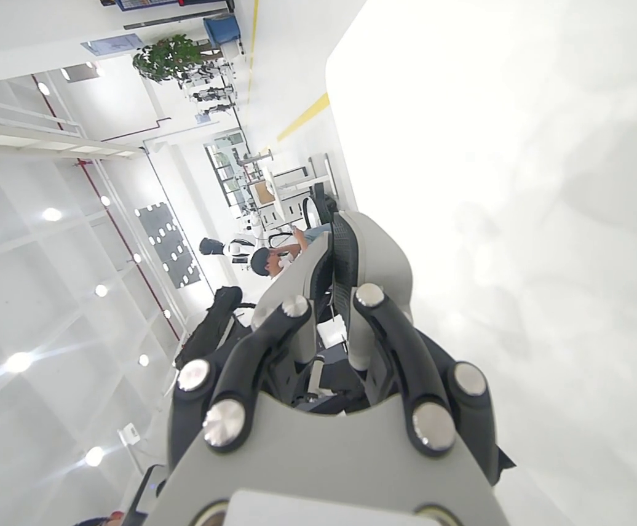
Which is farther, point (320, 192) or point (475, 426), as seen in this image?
point (320, 192)

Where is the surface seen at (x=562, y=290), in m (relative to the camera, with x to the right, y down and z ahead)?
(0.187, 0.020, 0.204)

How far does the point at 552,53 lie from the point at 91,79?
7863 mm

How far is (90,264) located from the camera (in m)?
5.217

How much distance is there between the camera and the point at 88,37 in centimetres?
363.6

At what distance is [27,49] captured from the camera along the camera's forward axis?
3.510 meters

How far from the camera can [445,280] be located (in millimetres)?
353

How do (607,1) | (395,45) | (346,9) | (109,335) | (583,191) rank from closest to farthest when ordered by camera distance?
1. (607,1)
2. (583,191)
3. (395,45)
4. (346,9)
5. (109,335)

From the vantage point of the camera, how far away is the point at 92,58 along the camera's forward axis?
4.066 metres

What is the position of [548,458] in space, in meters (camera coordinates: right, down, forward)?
(0.242, 0.201, 0.304)

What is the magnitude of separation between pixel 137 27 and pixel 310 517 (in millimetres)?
5899

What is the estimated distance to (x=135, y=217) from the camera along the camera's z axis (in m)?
6.253

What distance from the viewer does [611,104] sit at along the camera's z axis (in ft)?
0.423

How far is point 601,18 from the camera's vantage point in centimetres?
11.6

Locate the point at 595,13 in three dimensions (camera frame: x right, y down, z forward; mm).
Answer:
(142, -127, 117)

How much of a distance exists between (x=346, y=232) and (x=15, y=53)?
596.7 cm

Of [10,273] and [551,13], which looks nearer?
[551,13]

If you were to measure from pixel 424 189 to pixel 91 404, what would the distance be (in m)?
5.916

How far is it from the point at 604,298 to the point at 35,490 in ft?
18.852

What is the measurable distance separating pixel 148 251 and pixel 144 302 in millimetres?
1108

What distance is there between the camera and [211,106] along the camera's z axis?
5.880m

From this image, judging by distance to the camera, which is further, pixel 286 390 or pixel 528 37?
pixel 528 37

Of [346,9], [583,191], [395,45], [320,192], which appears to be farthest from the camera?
[320,192]
